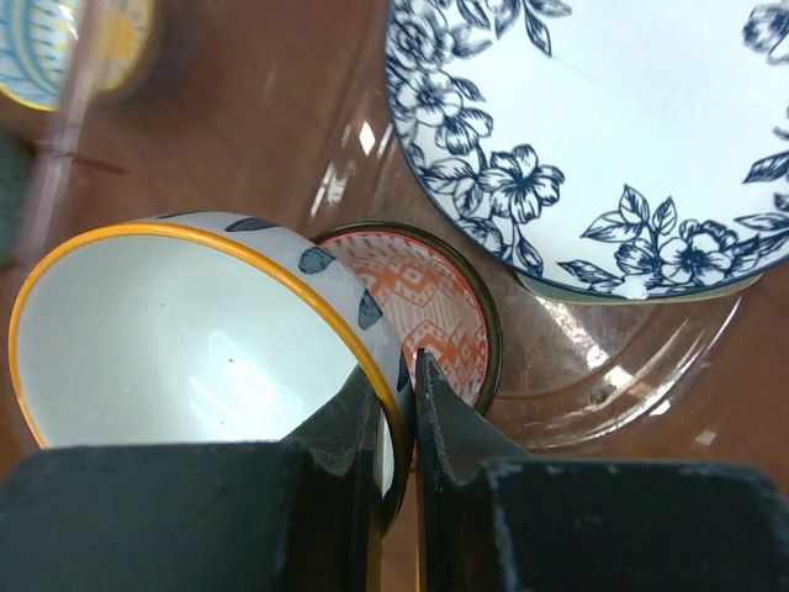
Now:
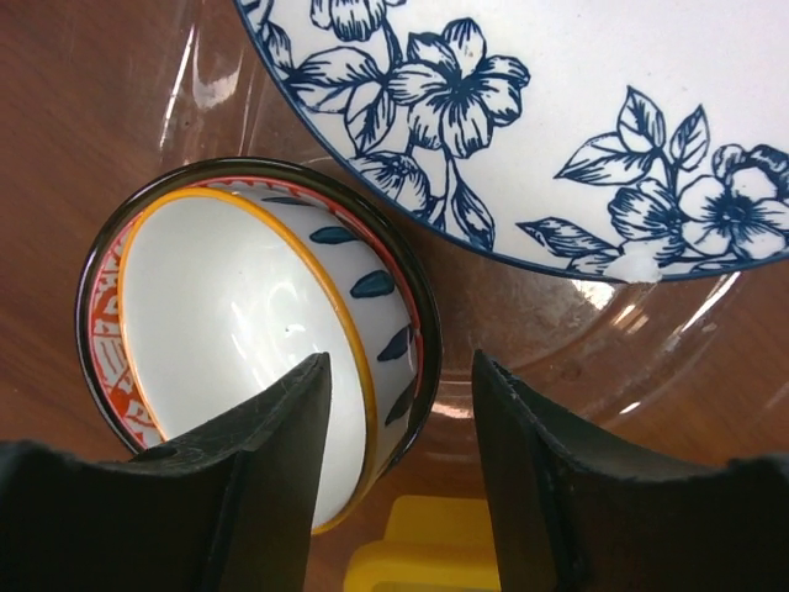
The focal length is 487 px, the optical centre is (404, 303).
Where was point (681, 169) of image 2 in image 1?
[660, 233]
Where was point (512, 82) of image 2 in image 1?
[553, 180]
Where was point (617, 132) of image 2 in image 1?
[619, 211]
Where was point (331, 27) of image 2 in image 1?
[446, 147]
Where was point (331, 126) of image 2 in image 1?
[445, 201]
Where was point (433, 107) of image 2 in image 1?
[505, 194]
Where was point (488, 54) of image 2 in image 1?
[539, 165]
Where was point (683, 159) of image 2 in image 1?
[661, 228]
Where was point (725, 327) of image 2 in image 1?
[718, 365]
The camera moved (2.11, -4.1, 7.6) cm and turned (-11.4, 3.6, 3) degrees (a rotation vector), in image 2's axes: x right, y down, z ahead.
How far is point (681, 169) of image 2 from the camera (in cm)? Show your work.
Same point in image 1: (660, 233)
Lens distortion: small
Corrected for the turn = (660, 233) rotated by (11.4, -3.6, -3) degrees = (628, 121)
Shift in x = 628 - 681 = -53 px
Pixels from centre = 628 - 404 = 224 px
Depth = (focal length · move right - pixels from centre · move ahead) / shift = (487 · 2.11 - 224 · 7.6) / (-53) = (1027.57 - 1702.4) / (-53) = -674.83 / (-53) = 12.7 cm
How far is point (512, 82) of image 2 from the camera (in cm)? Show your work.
Same point in image 1: (553, 180)
Lens distortion: small
Corrected for the turn = (553, 180) rotated by (11.4, -3.6, -3) degrees = (520, 66)
Shift in y = 66 - 82 = -16 px
Pixels from centre = 66 - 303 = -237 px
Depth = (focal length · move down - pixels from centre · move ahead) / shift = (487 · (-4.1) - (-237) · 7.6) / (-16) = (-1996.7 - (-1801.2)) / (-16) = -195.5 / (-16) = 12.2 cm
